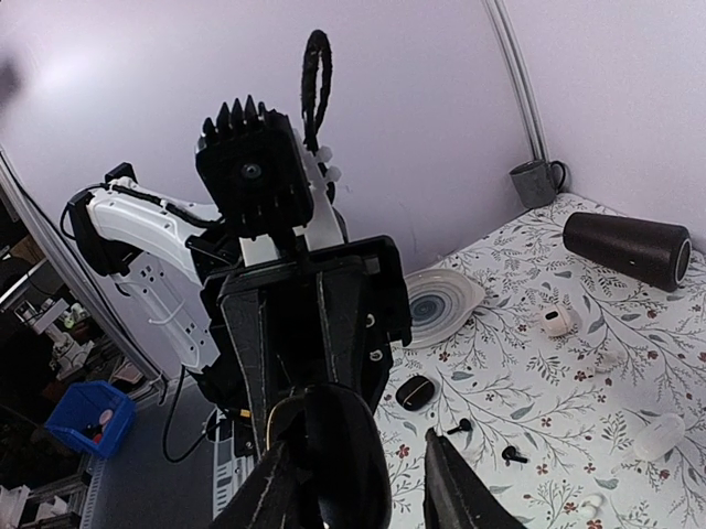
Could you estimate how far the lid near (344, 441) is from the camera?

About 9 cm

distance from camera to the spot at pixel (114, 489)?

About 55 cm

Estimate the distance from the camera to the spot at pixel (495, 398).

About 45 cm

How far is the spot at pixel (442, 303) from where the picture was taken?

About 63 cm

What's the length of the vector from the lid near (344, 441) to the spot at pixel (498, 462)?

About 38 cm

How far off is the spot at pixel (554, 479) from whoever took this picture?

About 32 cm

is the spot at pixel (498, 462) behind the spot at pixel (398, 157) depth-wise
Reply YES or NO.

NO

Range to the spot at pixel (501, 100)?

About 72 cm

